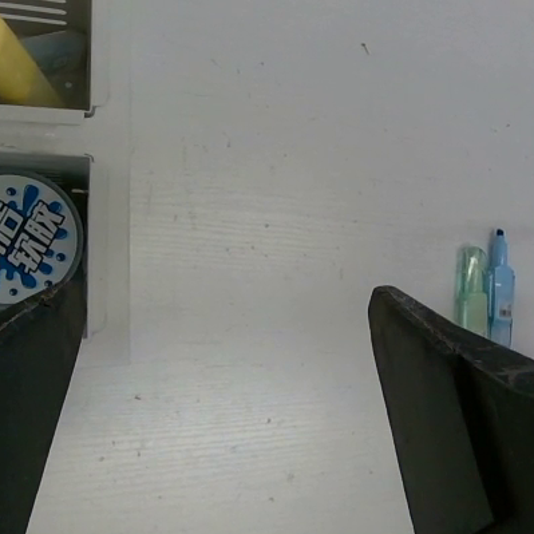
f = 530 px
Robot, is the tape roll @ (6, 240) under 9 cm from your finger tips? no
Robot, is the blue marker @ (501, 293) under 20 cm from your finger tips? no
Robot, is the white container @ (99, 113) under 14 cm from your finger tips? yes
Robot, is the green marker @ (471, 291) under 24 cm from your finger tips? no
